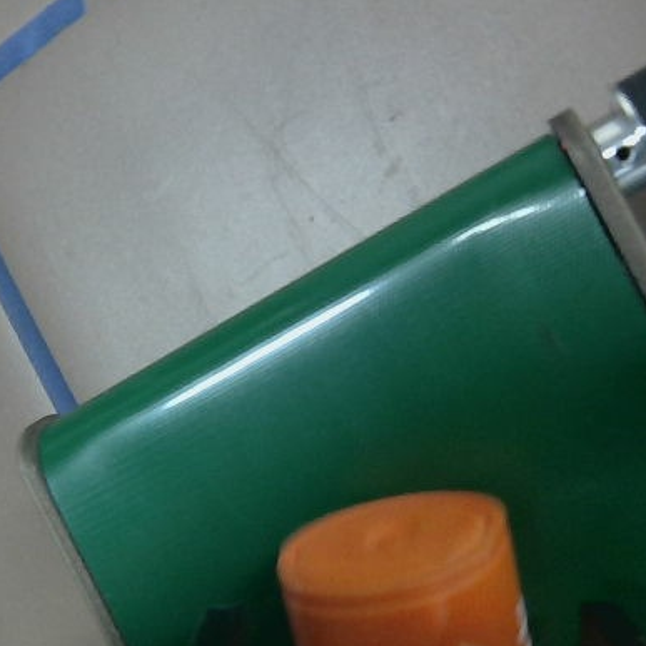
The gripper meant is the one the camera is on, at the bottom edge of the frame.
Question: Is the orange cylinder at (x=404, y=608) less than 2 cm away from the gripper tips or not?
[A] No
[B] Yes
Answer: [A] No

